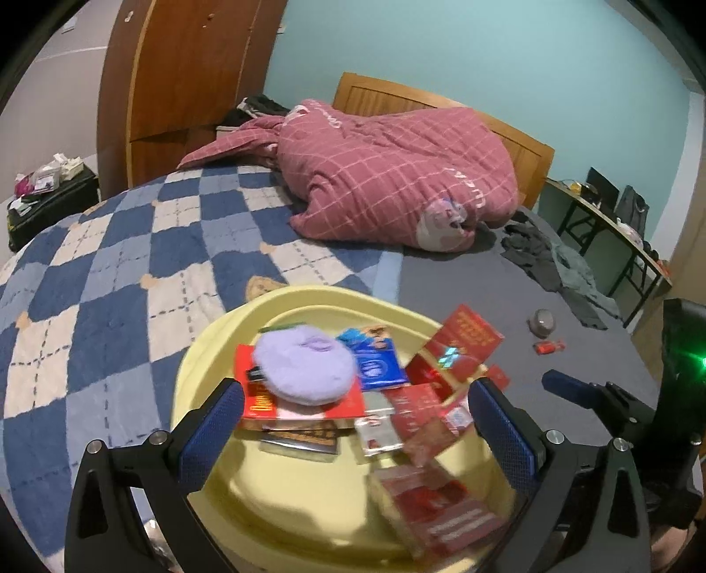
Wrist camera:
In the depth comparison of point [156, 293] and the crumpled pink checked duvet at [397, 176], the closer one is point [156, 293].
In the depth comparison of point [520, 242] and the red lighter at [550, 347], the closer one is the red lighter at [550, 347].
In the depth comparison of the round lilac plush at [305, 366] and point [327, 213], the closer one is the round lilac plush at [305, 366].
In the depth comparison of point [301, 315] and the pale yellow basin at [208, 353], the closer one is the pale yellow basin at [208, 353].
